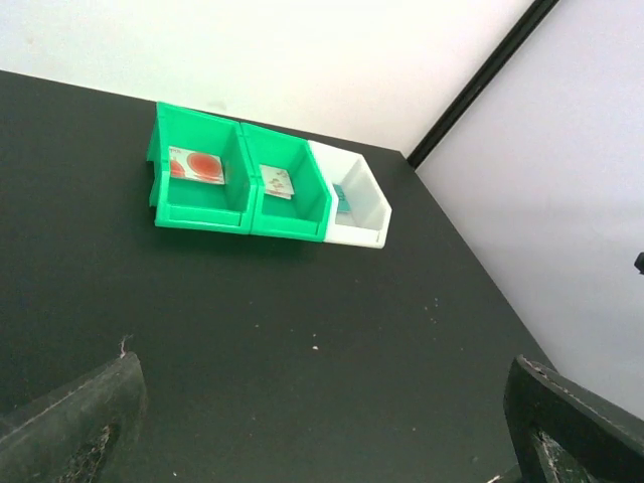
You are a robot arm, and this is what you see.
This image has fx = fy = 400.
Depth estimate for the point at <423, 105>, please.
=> 944 mm
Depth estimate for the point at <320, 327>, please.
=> 524 mm
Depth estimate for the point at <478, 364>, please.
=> 635 mm
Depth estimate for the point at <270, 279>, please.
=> 535 mm
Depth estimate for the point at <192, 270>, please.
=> 483 mm
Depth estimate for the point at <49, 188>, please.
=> 459 mm
